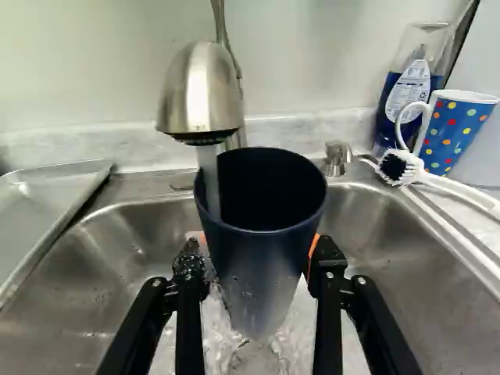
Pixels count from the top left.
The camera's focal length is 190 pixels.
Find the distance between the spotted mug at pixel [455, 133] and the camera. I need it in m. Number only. 0.287
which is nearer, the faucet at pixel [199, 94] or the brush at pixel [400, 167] faucet
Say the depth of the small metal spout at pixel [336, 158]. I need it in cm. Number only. 35.9
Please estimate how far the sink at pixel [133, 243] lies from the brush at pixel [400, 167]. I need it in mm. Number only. 496
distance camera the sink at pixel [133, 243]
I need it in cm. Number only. 35.1
